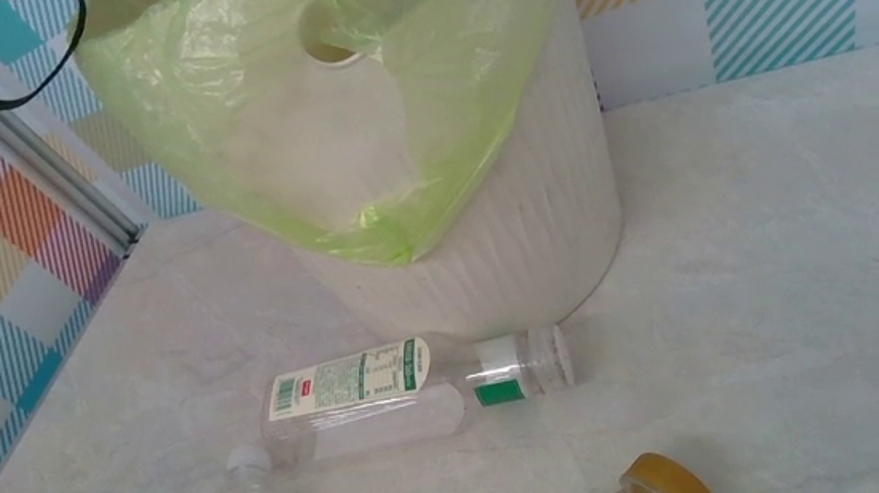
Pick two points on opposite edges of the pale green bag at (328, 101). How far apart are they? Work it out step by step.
True size ≈ 19.4 cm
Opposite edges: (104, 101), (519, 101)
Size in pixels = 519 - 104 = 415 px
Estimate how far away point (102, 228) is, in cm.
91.3
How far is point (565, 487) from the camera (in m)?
0.362
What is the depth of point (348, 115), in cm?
27.6
